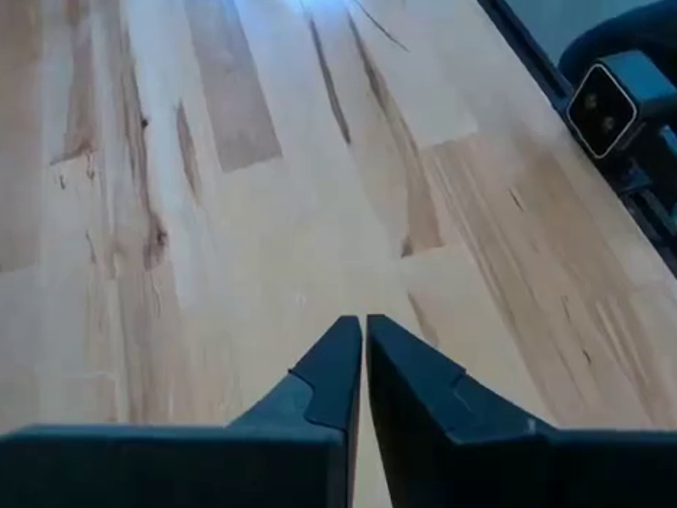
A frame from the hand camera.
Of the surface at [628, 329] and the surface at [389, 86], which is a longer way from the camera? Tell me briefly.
The surface at [389, 86] is farther.
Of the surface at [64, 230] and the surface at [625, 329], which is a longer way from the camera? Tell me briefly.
The surface at [64, 230] is farther.
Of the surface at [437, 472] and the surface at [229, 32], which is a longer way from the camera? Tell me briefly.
The surface at [229, 32] is farther.
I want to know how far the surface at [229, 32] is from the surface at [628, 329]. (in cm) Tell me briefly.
~35.8 cm
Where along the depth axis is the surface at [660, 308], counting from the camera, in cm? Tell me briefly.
It's roughly 25.0 cm from the lens.
